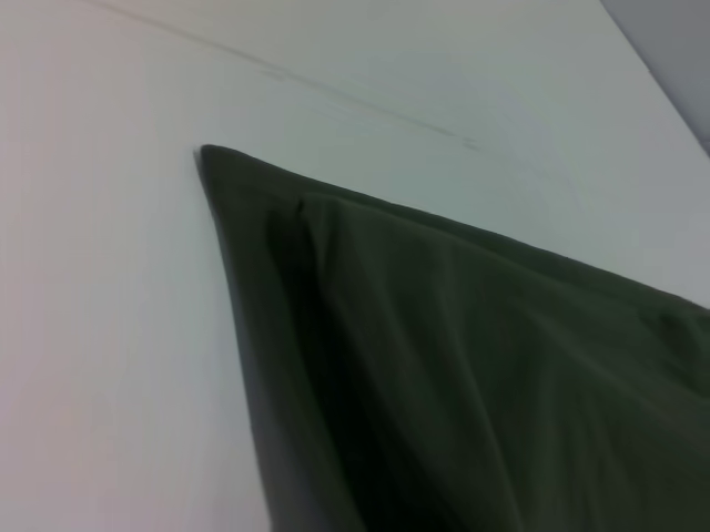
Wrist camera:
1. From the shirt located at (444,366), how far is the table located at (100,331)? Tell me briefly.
0.141 m or so.
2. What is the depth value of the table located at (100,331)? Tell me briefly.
I'd say 0.209 m.
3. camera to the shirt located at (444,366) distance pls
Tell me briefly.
That's 0.285 m.
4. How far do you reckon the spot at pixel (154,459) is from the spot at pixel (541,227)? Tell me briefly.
Straight line: 0.325 m.
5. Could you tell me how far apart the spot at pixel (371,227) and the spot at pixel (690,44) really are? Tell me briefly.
It's about 0.835 m.
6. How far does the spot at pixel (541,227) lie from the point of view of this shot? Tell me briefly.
Around 0.450 m.
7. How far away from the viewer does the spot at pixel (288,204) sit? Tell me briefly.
That's 0.299 m.
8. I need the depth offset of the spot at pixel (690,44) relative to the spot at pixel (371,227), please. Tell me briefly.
It's 0.627 m farther away.
